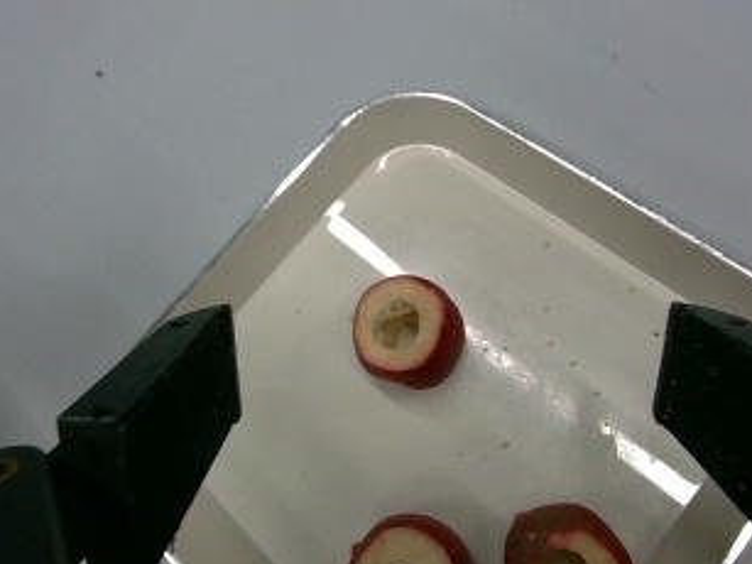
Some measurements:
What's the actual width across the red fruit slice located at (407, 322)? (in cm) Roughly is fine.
3 cm
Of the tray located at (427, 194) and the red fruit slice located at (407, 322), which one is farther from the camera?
the tray
